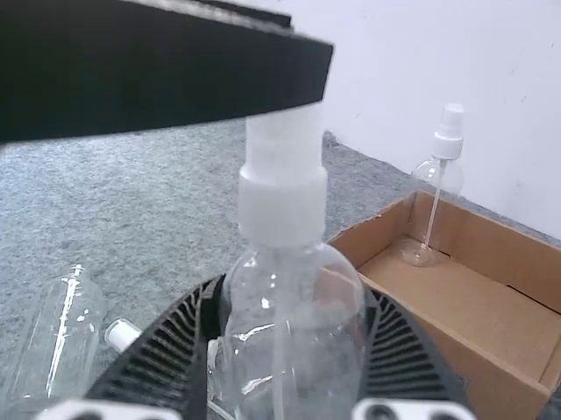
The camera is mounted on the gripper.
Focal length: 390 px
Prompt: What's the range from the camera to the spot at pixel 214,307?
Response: 11.7 cm

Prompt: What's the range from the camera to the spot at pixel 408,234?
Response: 38.8 cm

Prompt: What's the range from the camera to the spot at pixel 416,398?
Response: 8.2 cm

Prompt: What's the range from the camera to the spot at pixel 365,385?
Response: 8.8 cm

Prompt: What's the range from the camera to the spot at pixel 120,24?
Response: 4.5 cm

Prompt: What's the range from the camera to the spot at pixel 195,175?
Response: 46.7 cm

